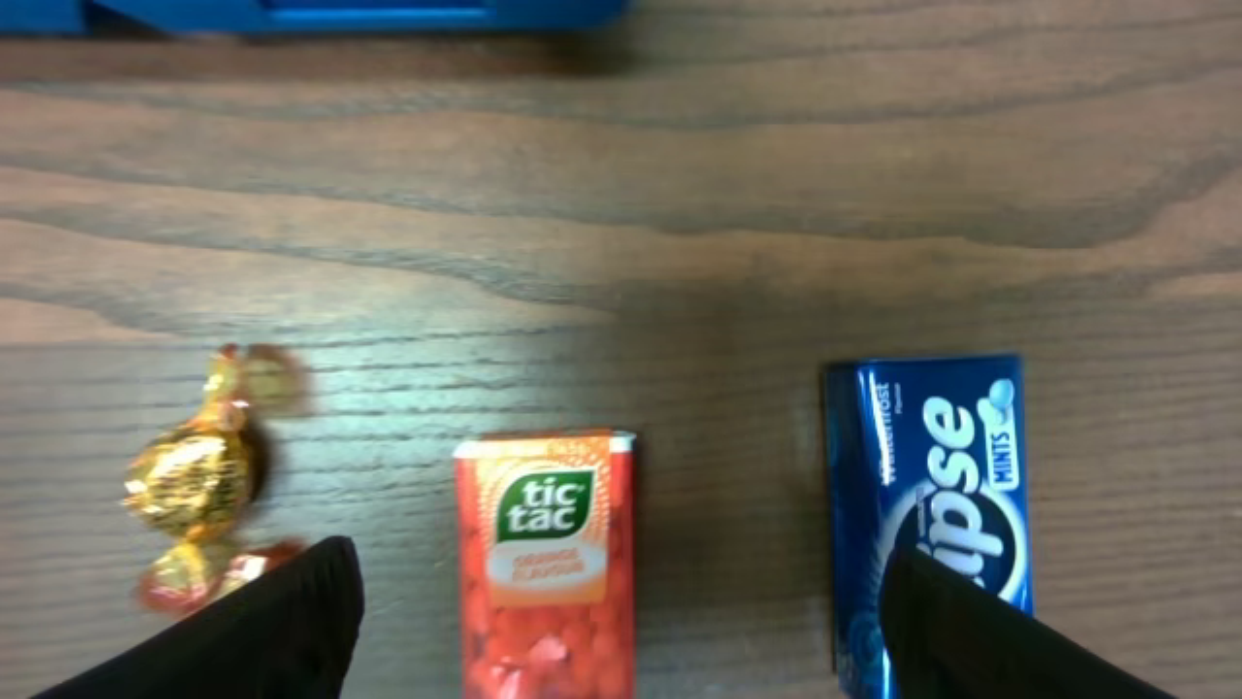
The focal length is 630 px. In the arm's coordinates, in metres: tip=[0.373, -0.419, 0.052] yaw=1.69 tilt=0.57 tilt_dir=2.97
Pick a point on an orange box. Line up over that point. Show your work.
Orange box: at (546, 486)
Where the gripper would land: (590, 535)
Gap right in the picture ≈ -0.010 m
Gap up in the picture ≈ 0.010 m
Picture right, in the arm's axes = (cos(yaw), sin(yaw)) = (cos(1.69), sin(1.69)) = (-0.119, 0.993)
Picture up, in the arm's axes = (-sin(yaw), cos(yaw)) = (-0.993, -0.119)
Move = gap right × picture right + gap up × picture up = -0.010 × (-0.119, 0.993) + 0.010 × (-0.993, -0.119) = (-0.009, -0.011) m
New position = tip + move = (0.373, -0.419) + (-0.009, -0.011) = (0.364, -0.430) m
Length of the move = √((-0.009)² + (-0.011)²) = 0.014 m
Lined up before moving (within 0.02 m)? 0.014 < 0.02, so yes
